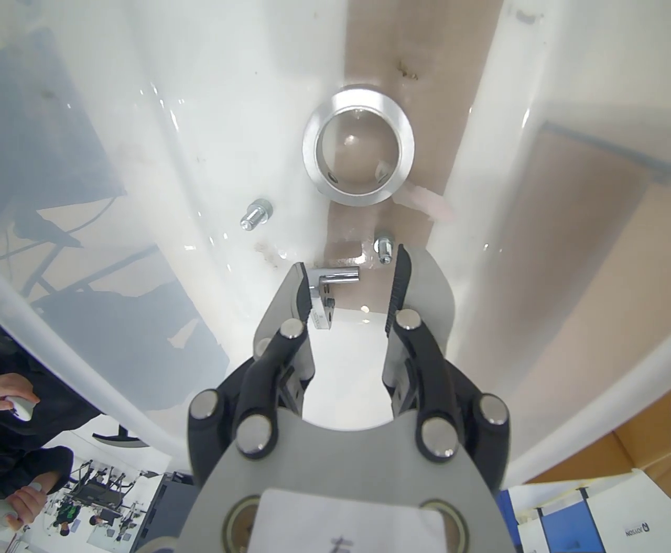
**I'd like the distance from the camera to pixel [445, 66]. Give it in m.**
0.101

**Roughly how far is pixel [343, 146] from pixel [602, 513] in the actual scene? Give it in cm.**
509.0

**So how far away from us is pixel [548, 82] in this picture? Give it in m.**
0.101

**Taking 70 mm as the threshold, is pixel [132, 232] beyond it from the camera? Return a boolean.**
true

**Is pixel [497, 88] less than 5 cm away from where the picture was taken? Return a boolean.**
false

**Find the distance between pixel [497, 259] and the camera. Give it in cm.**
15.2

